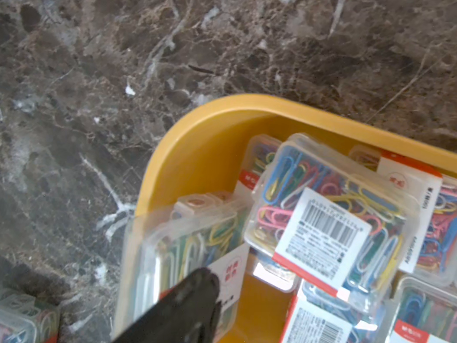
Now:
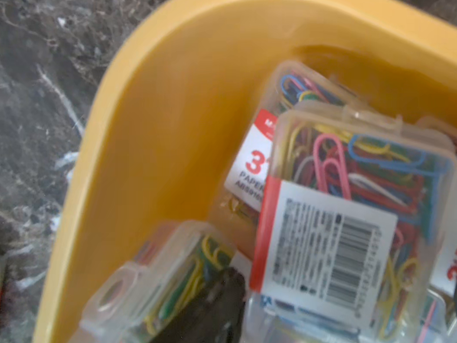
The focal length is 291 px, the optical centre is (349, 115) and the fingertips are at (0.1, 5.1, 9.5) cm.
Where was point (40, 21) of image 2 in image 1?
[81, 121]
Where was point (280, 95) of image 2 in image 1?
[254, 158]
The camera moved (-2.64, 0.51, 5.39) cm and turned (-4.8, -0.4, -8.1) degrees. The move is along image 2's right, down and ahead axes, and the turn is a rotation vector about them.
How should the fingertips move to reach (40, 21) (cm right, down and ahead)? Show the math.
Match in image 1: (81, 121)
Lens distortion: small
Without the rotation = (81, 121) rotated by (4.8, 0.4, 8.1) degrees = (86, 59)
Disparity in x = 86 − 40 = 46 px
Pixels from centre = 86 − 349 = -263 px
Depth = (focal length × move right − pixels from centre × move ahead) ÷ disparity = (291 × (-2.64) − (-263) × 5.39) ÷ 46 = (-768.24 − (-1417.57)) ÷ 46 = 649.33 ÷ 46 = 14.1 cm
Right of the camera ≈ -15.1 cm
Down from the camera ≈ -4.3 cm
From the fingertips = (right, down, depth) − fingertips = (-15.1, -4.3, 14.1) − (0.1, 5.1, 9.5) = (-15.2, -9.4, 4.6) cm
Between the fingers? no
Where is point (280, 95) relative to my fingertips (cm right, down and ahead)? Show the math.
Match in image 1: (254, 158)
Lens distortion: small
Without the rotation = (254, 158) rotated by (4.8, 0.4, 8.1) degrees = (254, 120)
Disparity in x = 254 − 280 = -26 px
Pixels from centre = 254 − 349 = -95 px
Depth = (focal length × move right − pixels from centre × move ahead) ÷ disparity = (291 × (-2.64) − (-95) × 5.39) ÷ (-26) = (-768.24 − (-512.05)) ÷ (-26) = -256.19 ÷ (-26) = 9.9 cm
Right of the camera = (x − centre x) × depth ÷ focal length = (280 − 349) × 9.9 ÷ 291 = -2.3 cm
Down from the camera = (y − centre y) × depth ÷ focal length = (95 − 115) × 9.9 ÷ 291 = -0.7 cm
From the fingertips = (right, down, depth) − fingertips = (-2.3, -0.7, 9.9) − (0.1, 5.1, 9.5) = (-2.4, -5.8, 0.4) cm
Between the fingers? no
